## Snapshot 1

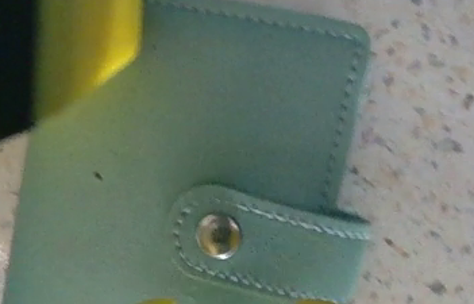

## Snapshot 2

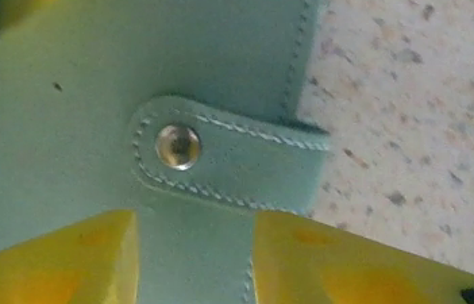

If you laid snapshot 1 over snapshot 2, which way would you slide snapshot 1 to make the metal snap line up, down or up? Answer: Up.
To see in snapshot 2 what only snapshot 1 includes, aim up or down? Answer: Up.
